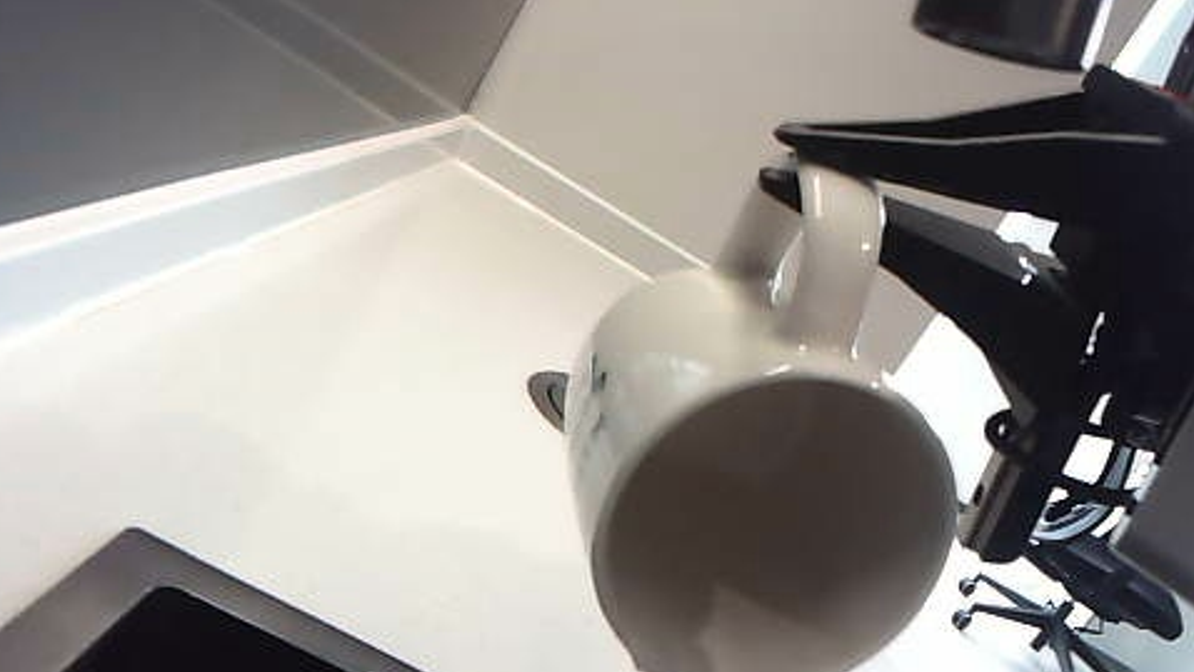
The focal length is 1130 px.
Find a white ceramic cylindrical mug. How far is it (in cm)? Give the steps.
Location: (765, 500)
Endpoints: (576, 486), (902, 400)
Apparent span = sqrt((902 - 576)**2 + (486 - 400)**2) = 337 px
True span ~ 8.2 cm
Distance from the camera = focal length * true span / apparent span = 1130 * 8.2 / 337 = 27.5 cm
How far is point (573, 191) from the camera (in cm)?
135.5
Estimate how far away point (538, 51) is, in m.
1.307
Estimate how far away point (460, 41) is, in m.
1.123
